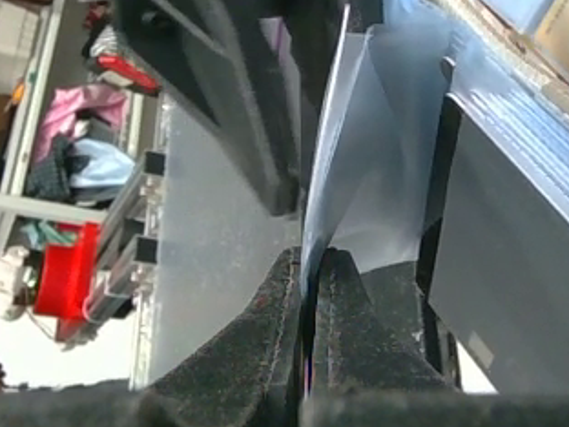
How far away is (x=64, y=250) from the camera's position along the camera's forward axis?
113.1cm

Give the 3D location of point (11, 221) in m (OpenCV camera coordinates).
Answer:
(-0.816, 0.021, 2.237)

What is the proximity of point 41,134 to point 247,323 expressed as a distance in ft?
7.596

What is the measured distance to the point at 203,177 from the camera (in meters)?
0.744

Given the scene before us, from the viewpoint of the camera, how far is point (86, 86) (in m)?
2.339

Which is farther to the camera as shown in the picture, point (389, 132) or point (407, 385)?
point (389, 132)

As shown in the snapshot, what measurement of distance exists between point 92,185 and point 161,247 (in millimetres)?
1391

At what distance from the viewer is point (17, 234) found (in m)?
2.277

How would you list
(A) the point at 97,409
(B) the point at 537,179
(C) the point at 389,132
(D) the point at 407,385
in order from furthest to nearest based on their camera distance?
(C) the point at 389,132, (B) the point at 537,179, (D) the point at 407,385, (A) the point at 97,409

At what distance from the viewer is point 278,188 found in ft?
0.509

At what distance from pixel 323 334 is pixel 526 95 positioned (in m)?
0.059

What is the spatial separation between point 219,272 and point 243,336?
55.0 centimetres

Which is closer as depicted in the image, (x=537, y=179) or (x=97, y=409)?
(x=97, y=409)

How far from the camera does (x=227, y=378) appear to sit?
84 mm

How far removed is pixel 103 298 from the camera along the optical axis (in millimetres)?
998

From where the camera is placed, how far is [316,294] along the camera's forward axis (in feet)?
0.387

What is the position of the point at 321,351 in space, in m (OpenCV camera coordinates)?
(0.005, 0.017, 0.092)

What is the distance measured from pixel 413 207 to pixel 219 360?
0.078 m

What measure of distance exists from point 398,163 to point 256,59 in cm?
3.8

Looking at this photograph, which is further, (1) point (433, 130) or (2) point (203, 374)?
(1) point (433, 130)

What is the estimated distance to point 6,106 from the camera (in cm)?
241.8

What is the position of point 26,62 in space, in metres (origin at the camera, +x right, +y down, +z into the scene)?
(-0.815, -0.480, 2.321)

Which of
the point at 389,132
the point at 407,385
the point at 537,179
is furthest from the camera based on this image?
the point at 389,132
